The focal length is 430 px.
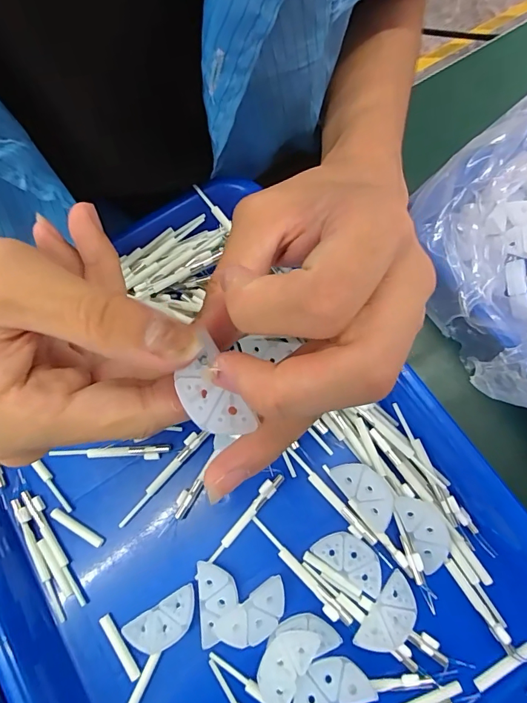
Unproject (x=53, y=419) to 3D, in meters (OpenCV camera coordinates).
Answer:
(-0.067, 0.022, 0.136)

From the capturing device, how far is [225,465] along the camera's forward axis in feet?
0.462

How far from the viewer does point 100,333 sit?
0.128m

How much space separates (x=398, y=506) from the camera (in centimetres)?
22.5

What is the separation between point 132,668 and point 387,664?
0.128m

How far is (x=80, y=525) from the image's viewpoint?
238 mm

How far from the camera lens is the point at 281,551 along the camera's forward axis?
0.228 meters

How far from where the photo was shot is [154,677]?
0.215m

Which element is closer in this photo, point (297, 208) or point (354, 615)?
point (297, 208)

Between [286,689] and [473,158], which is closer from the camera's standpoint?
[286,689]

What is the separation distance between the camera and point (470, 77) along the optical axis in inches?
17.94

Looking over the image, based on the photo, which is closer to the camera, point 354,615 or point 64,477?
point 354,615

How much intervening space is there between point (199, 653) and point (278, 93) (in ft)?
0.948

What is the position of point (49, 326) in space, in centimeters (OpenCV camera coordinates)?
(-6.5, -0.8, 13.0)

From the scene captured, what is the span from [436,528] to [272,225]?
0.173m

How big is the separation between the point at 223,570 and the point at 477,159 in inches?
10.20

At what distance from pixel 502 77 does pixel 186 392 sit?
0.495 meters

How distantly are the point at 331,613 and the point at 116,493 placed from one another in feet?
0.434

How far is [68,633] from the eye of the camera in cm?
22.3

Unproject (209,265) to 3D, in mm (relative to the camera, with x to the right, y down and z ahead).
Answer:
(-33, -53, 263)

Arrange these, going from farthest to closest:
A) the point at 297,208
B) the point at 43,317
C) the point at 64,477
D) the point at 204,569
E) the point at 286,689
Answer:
the point at 64,477
the point at 204,569
the point at 286,689
the point at 297,208
the point at 43,317

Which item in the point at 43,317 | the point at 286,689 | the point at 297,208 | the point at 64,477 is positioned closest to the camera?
the point at 43,317

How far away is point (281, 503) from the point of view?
23.7 cm
